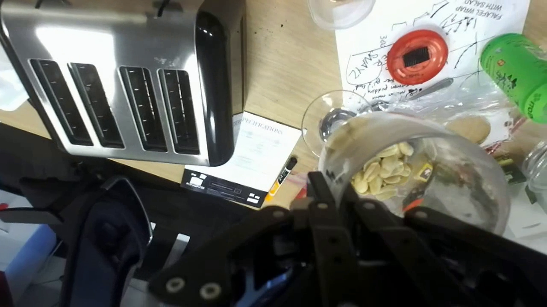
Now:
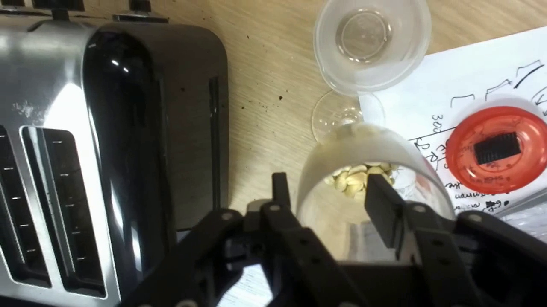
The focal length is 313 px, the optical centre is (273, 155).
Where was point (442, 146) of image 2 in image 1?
[385, 55]
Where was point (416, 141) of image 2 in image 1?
[369, 53]
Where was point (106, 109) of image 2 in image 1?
[206, 59]
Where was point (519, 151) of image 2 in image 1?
[428, 58]
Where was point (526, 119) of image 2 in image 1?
[435, 38]
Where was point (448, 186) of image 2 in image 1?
[387, 81]
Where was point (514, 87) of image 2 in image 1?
[430, 17]
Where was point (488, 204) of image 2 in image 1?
[409, 90]
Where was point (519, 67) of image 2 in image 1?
[434, 4]
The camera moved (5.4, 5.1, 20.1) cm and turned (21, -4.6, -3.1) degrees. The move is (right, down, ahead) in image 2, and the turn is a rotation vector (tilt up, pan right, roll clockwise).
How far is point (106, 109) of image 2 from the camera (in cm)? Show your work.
In image 1: (206, 59)
Lens distortion: small
Without the rotation = (206, 59) rotated by (-21, 4.6, 3.1) degrees = (236, 174)
Disparity in x = 236 - 106 = 130 px
Pixels from centre = 236 - 273 = -37 px
Depth = (focal length × move right - pixels from centre × move ahead) / disparity = (313 × 5.4 - (-37) × 20.1) / 130 = (1690.2 - (-743.7)) / 130 = 2433.9 / 130 = 18.7 cm
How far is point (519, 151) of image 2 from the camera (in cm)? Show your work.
In image 1: (428, 58)
Lens distortion: small
Without the rotation = (428, 58) rotated by (-21, 4.6, 3.1) degrees = (456, 183)
Disparity in x = 456 - 519 = -63 px
Pixels from centre = 456 - 273 = 183 px
Depth = (focal length × move right - pixels from centre × move ahead) / disparity = (313 × 5.4 - 183 × 20.1) / (-63) = (1690.2 - 3678.3) / (-63) = -1988.1 / (-63) = 31.6 cm
